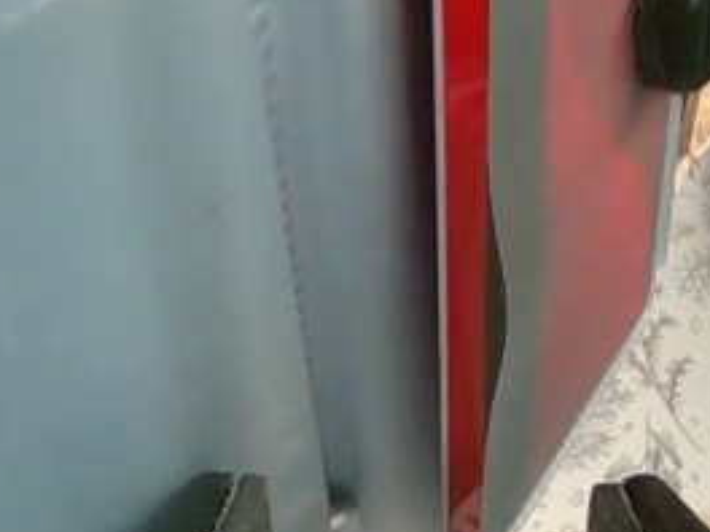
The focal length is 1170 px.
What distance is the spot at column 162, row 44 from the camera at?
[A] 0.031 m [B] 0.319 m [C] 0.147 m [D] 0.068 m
D
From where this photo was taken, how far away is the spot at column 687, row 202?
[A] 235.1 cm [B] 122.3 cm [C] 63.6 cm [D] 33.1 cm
C
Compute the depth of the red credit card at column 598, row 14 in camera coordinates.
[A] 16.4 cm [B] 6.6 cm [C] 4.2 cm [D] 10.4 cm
D
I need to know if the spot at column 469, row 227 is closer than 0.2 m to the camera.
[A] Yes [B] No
A
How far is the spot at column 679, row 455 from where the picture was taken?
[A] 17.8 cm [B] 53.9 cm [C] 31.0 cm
B
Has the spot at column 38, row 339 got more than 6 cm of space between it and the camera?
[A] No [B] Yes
B
